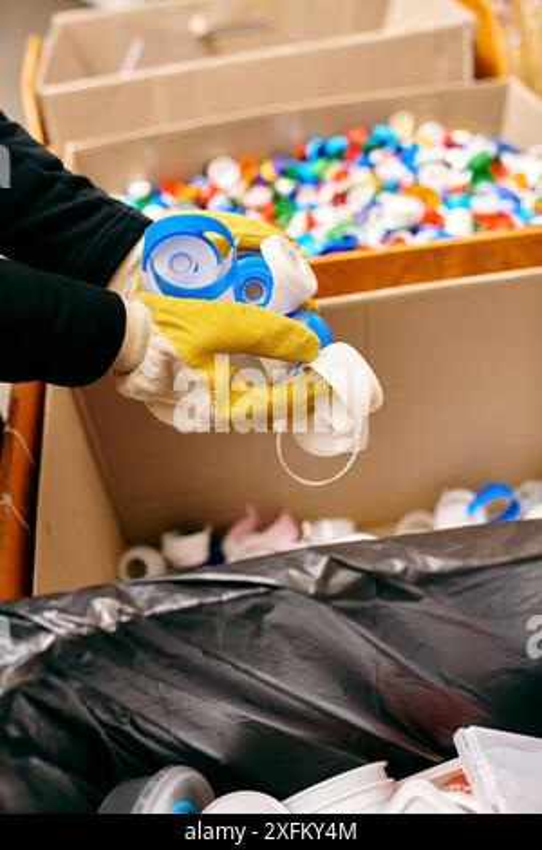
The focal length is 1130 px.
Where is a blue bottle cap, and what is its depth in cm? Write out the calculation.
Location: (497, 496)
Endpoints: (474, 498), (521, 507)
Size in pixels = √((521 − 474)² + (507 − 498)²) = 48 px
Actual size ≈ 4.5 cm
Depth = focal length × actual size / size in pixels = 1130 × 4.5 / 48 = 105.9 cm
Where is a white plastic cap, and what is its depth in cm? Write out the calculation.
Location: (288, 275)
Endpoints: (277, 234), (297, 308)
Size in pixels = √((297 − 277)² + (308 − 234)²) = 77 px
Actual size ≈ 5.3 cm
Depth = focal length × actual size / size in pixels = 1130 × 5.3 / 77 = 77.8 cm
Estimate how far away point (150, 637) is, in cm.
70.5
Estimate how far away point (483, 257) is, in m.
0.985
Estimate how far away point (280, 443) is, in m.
1.038
